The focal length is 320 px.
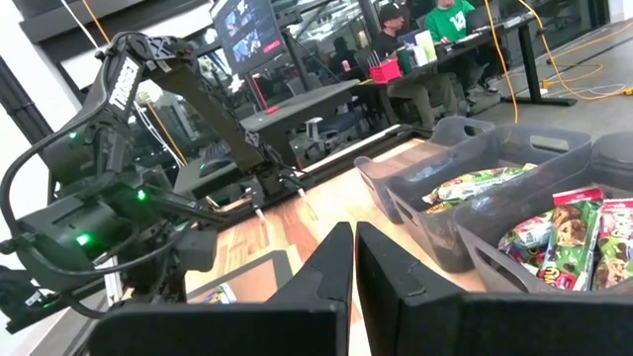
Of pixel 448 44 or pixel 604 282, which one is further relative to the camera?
pixel 448 44

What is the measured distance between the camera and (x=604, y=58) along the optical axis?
3338mm

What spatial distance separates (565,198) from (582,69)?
160.82 inches

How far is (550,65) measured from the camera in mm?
3569

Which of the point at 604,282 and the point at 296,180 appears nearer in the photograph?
the point at 604,282

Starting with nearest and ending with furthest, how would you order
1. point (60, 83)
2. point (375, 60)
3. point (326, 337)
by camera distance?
point (326, 337) → point (375, 60) → point (60, 83)

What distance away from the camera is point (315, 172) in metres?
0.842

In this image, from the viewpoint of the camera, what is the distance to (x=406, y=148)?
2.527 ft

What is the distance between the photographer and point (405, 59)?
2405 mm

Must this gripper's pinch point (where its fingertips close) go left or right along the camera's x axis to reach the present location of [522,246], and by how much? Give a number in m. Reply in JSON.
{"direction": "right", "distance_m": 0.166}

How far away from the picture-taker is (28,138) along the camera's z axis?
2.028 feet

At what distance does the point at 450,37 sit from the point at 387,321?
129.98 inches

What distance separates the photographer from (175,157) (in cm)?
340.4

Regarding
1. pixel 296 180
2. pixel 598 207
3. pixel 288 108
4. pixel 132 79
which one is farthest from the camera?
pixel 288 108

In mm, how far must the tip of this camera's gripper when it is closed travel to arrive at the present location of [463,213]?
229

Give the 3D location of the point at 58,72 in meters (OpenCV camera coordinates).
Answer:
(-2.644, -1.056, 3.168)

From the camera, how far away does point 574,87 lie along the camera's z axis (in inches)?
117.32

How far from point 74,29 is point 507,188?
4.072 m

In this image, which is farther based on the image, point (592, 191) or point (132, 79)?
point (132, 79)

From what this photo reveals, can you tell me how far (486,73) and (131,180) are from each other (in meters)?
3.723

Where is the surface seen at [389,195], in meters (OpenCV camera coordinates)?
(0.094, 0.024, 0.456)

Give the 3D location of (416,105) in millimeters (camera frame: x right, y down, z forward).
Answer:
(861, -672, 2945)

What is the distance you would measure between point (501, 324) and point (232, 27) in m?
1.564

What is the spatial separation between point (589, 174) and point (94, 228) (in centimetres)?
50.4

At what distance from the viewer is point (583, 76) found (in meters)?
3.156

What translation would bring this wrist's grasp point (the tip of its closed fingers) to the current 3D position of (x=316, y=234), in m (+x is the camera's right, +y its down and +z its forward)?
(-0.021, 0.078, 0.440)

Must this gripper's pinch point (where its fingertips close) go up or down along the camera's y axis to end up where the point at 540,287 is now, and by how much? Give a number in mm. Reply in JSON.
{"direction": "down", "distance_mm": 53}
